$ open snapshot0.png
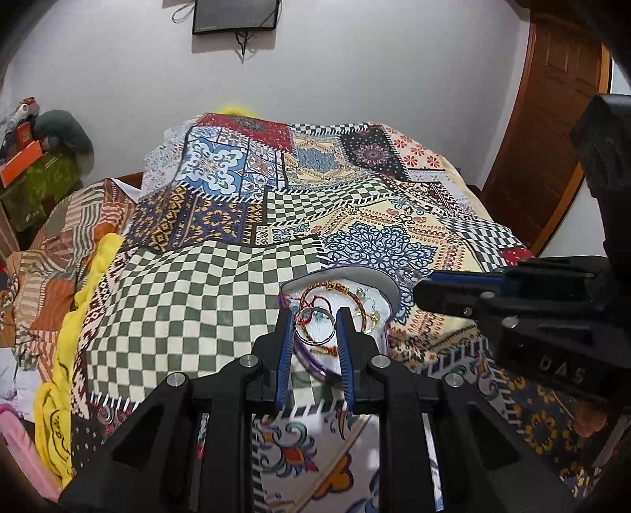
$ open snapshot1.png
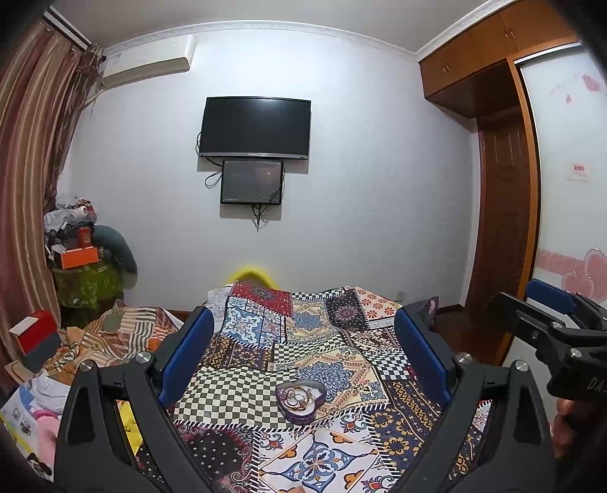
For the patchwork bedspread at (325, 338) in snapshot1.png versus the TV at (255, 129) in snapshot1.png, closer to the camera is the patchwork bedspread.
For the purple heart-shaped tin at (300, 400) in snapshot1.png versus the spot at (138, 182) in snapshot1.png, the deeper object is the spot at (138, 182) in snapshot1.png.
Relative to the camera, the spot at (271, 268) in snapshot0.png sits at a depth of 9.5in.
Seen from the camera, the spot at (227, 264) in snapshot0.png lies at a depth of 9.8in.
